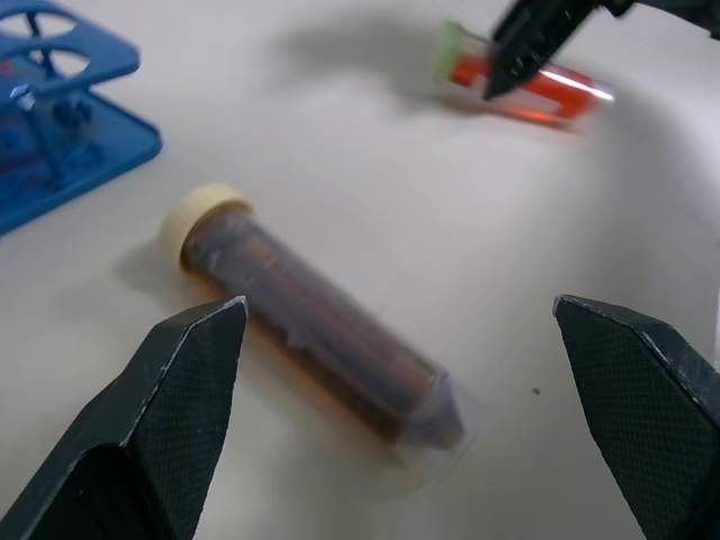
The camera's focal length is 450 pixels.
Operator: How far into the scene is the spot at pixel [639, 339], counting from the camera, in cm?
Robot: About 7.1 centimetres.
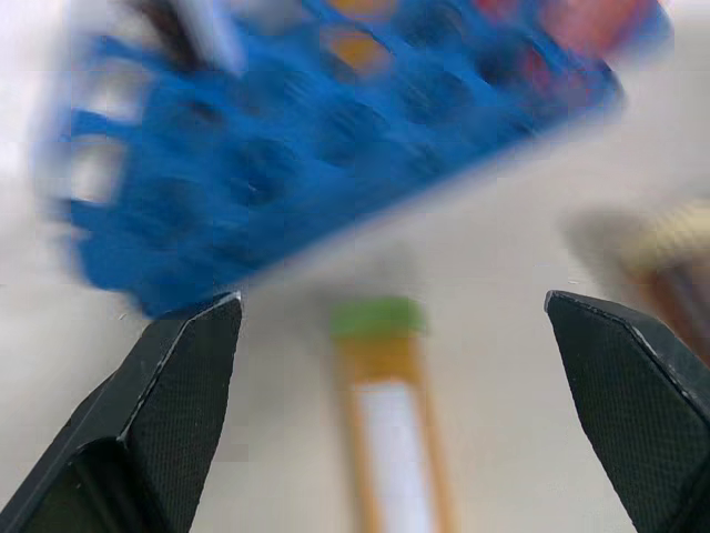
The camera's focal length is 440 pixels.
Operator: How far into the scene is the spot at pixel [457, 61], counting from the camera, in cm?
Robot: About 17.2 centimetres.
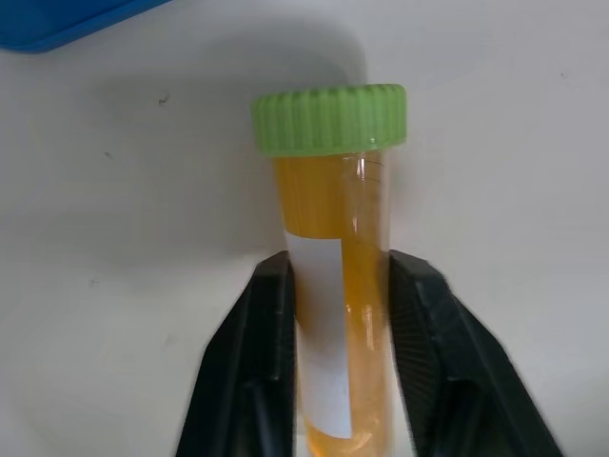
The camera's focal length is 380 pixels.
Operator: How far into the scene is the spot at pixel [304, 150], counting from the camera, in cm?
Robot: About 7.5 centimetres.
